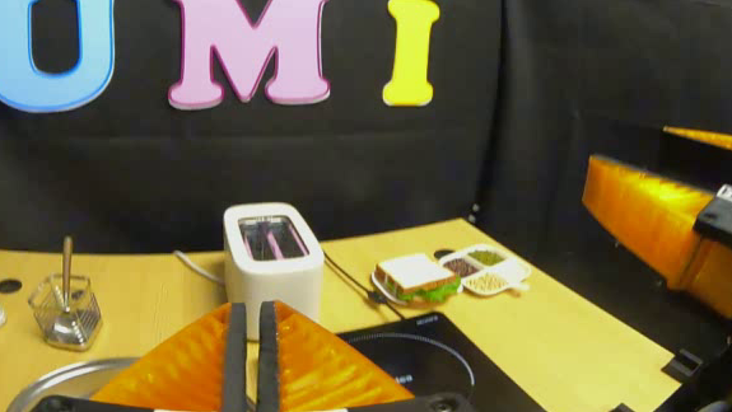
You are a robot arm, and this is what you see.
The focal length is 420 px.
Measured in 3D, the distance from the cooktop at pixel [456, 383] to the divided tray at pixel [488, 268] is 347 mm.
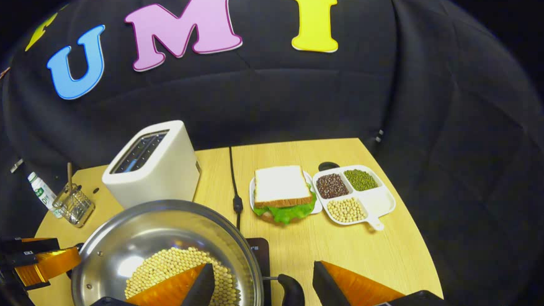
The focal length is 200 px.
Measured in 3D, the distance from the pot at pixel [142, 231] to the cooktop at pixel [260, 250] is 183 mm.
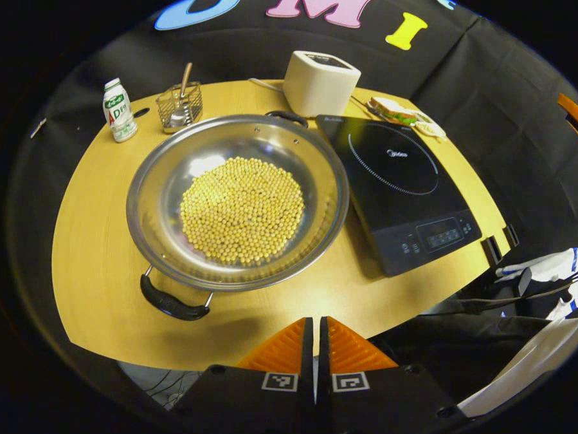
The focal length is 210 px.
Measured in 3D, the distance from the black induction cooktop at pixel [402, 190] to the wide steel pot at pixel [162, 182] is 359 mm.
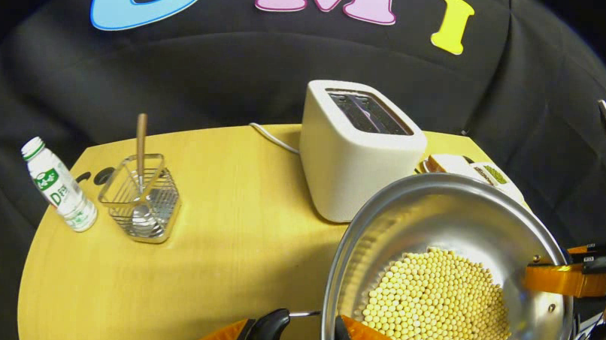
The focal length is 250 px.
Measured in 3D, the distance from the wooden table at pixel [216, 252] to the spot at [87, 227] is 257 mm.
